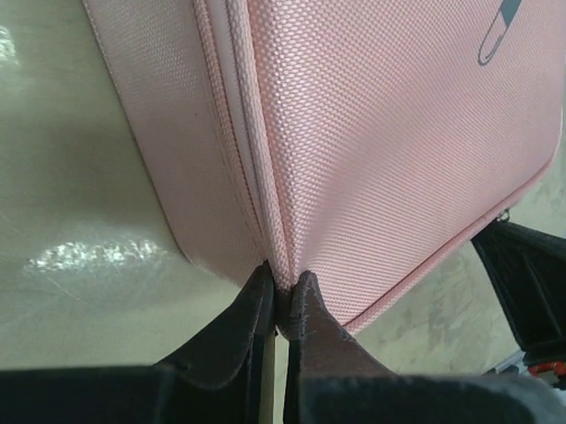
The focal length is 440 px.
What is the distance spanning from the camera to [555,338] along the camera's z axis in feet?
0.77

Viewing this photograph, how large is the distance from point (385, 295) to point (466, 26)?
0.350 ft

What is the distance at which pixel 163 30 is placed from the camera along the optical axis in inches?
4.87

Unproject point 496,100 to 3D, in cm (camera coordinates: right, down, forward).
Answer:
(9.7, -5.1, 19.1)

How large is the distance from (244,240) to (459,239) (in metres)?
0.11

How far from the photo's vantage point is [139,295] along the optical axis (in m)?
0.20

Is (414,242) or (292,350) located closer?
(292,350)

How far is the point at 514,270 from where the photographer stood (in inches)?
9.85

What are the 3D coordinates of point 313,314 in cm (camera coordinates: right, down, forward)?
(0.7, 2.3, 10.0)

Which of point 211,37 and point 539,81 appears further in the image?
point 539,81

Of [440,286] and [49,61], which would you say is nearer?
[49,61]

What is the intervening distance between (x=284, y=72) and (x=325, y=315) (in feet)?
0.19

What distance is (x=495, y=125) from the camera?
0.20 m

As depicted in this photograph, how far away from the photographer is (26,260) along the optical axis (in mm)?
171

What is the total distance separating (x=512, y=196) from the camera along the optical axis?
0.763 ft

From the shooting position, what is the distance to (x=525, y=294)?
0.25 m

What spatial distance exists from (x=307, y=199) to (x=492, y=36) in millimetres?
116

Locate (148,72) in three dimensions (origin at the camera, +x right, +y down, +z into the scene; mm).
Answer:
(-44, -46, 145)

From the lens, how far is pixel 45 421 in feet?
0.10

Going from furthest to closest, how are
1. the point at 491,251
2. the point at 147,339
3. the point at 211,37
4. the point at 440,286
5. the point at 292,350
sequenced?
the point at 440,286, the point at 491,251, the point at 147,339, the point at 211,37, the point at 292,350

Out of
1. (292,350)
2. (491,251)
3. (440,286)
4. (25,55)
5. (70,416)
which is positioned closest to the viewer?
(70,416)

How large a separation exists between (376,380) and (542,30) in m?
0.24

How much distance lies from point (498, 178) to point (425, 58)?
0.10 m
